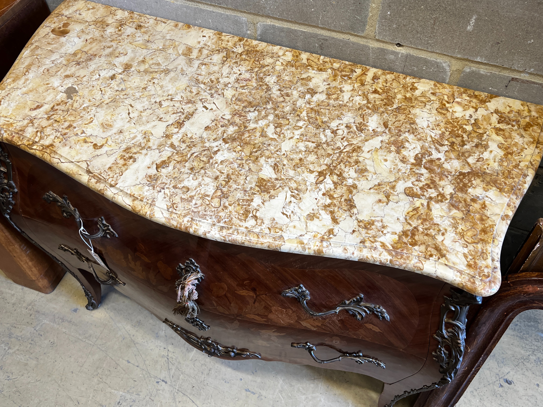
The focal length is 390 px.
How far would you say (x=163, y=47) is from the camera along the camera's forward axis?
893mm

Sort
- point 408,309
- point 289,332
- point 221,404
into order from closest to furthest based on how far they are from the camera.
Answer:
1. point 408,309
2. point 289,332
3. point 221,404

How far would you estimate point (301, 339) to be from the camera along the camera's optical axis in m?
0.83

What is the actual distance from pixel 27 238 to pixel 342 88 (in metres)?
0.94

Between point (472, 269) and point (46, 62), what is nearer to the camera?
point (472, 269)

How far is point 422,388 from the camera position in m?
0.83

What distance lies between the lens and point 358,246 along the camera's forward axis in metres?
0.58

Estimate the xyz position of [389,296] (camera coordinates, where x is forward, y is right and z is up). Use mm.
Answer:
(664, 201, -159)

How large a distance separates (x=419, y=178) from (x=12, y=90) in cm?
81

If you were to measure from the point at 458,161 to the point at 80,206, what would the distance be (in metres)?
0.73

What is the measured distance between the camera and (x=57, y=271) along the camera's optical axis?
1.39 m

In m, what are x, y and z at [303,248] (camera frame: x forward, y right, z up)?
(0.59, 0.05, -0.07)

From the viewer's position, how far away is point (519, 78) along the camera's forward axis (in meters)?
0.78

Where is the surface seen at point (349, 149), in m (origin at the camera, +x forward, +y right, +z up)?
(0.71, 0.14, 0.10)

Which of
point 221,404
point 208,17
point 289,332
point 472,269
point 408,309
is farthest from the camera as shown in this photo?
point 221,404

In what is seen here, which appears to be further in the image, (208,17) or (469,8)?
(208,17)

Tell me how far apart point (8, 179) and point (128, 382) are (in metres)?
0.70

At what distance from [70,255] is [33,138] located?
40cm

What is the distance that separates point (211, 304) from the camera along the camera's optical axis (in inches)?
32.1

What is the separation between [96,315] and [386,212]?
112cm

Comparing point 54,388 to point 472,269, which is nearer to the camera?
point 472,269

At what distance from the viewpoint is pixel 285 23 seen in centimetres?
92

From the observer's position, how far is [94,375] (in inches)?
47.6
